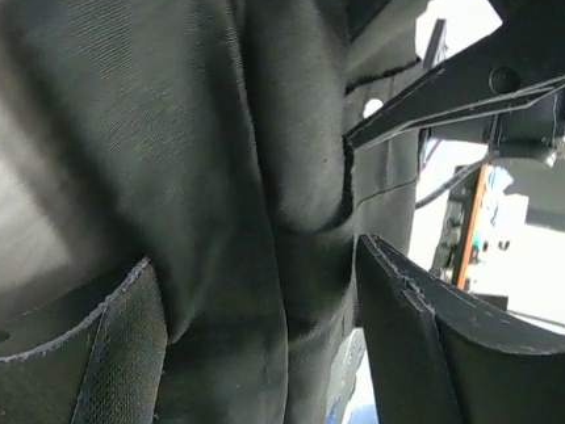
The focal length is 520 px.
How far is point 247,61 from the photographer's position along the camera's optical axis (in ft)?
0.40

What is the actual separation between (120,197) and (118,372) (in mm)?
37

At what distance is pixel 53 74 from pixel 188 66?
0.101 feet

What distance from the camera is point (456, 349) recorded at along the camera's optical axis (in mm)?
74

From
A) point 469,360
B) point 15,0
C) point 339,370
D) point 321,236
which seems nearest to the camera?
point 469,360

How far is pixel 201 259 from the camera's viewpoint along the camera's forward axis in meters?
0.13

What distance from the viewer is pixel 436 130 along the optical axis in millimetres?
495

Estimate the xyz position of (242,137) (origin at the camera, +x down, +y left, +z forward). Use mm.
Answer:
(-18, 10, 126)

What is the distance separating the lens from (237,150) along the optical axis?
5.03 inches

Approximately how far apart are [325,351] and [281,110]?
0.09 metres

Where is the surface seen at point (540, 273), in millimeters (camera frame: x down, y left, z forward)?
(443, -1866, 3756)

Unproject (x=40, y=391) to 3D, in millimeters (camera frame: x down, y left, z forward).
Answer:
(21, 29, 62)

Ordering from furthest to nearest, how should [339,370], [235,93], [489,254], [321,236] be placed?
[489,254] > [339,370] > [321,236] > [235,93]

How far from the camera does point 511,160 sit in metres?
0.47

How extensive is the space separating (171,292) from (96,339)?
0.05 m

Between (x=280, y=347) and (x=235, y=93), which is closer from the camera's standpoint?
(x=235, y=93)

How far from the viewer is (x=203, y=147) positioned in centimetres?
12.3

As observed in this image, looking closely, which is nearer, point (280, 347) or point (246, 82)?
point (246, 82)

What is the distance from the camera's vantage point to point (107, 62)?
100 millimetres

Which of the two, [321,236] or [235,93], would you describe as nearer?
[235,93]

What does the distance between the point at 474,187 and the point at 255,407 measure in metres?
3.13

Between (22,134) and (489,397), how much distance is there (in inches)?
3.57

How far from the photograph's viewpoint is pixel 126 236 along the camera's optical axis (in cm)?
12.5
